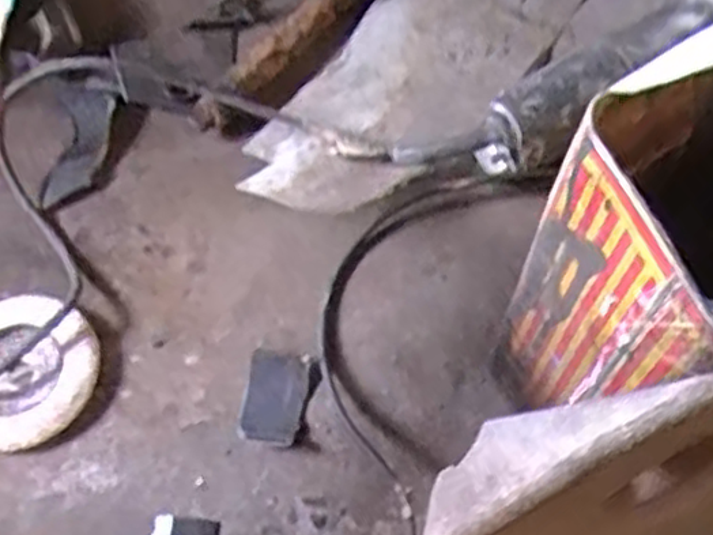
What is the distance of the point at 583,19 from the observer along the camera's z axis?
630 millimetres

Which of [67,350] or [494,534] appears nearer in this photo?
[494,534]

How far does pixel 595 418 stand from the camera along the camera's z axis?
0.25 meters

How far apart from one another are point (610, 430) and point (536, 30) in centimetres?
43.0

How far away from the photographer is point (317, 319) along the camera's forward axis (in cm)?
52.6

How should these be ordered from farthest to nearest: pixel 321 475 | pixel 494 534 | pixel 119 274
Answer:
pixel 119 274, pixel 321 475, pixel 494 534

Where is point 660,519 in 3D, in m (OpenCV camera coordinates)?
(0.156, 0.129, 0.442)

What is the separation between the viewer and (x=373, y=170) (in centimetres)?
55.1

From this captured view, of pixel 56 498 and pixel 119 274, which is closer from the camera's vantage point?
pixel 56 498

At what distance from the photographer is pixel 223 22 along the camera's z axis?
630 millimetres

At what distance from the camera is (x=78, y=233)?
1.836ft

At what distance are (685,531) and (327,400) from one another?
20.6cm

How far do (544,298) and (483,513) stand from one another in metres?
0.15

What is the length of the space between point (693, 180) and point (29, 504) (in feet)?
1.29

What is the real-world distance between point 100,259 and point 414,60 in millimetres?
251

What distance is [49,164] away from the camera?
58.4cm

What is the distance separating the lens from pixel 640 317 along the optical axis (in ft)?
1.03

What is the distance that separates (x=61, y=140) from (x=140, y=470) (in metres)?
0.23

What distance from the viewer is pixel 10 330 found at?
0.52 meters

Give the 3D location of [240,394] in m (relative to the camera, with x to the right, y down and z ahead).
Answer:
(-0.067, 0.073, 0.506)

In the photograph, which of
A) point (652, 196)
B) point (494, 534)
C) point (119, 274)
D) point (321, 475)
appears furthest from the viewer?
point (119, 274)

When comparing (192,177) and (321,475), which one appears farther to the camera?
(192,177)

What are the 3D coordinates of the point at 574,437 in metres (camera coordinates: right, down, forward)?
(0.063, 0.049, 0.250)
